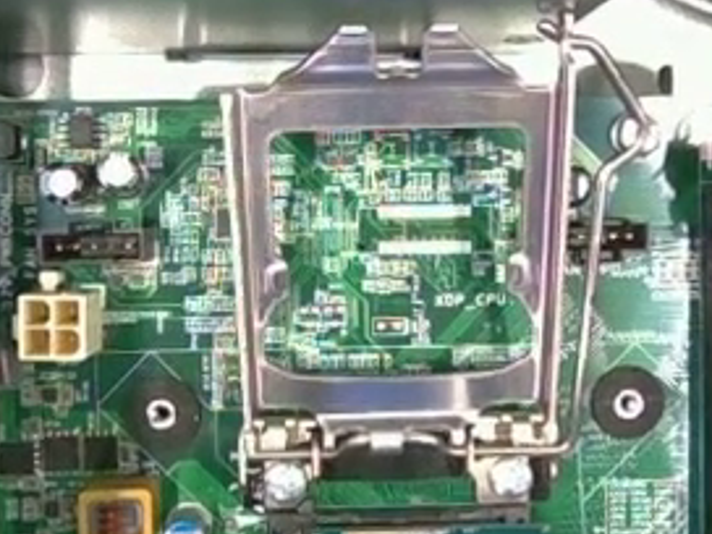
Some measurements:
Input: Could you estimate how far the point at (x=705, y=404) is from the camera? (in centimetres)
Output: 16.9 centimetres
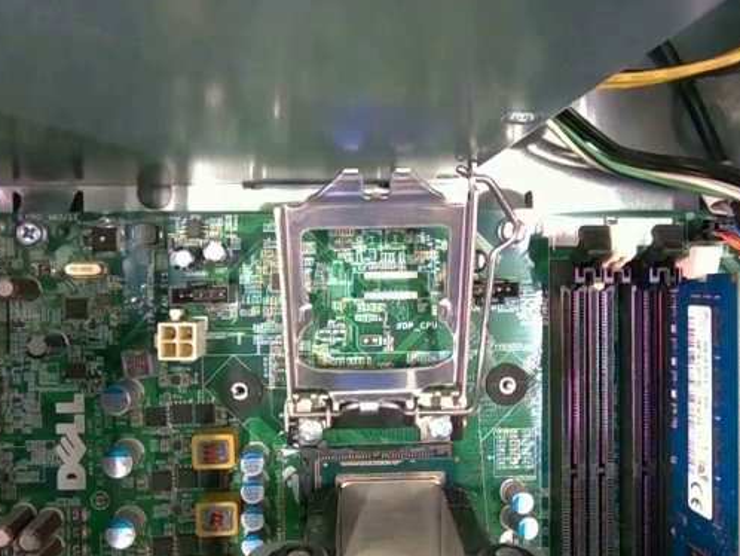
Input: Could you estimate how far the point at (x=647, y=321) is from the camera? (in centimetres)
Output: 16.4 centimetres
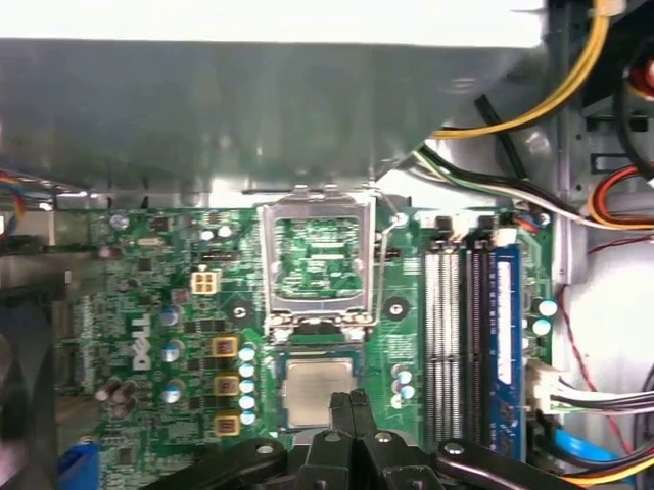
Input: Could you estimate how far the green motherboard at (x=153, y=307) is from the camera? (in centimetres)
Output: 19.1 centimetres
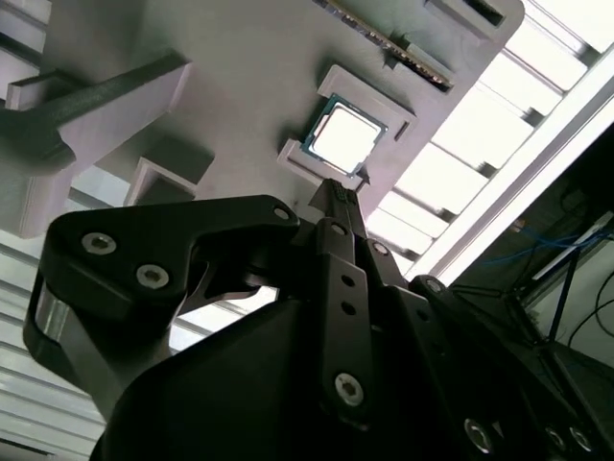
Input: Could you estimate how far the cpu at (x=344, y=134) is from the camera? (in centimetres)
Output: 21.7 centimetres
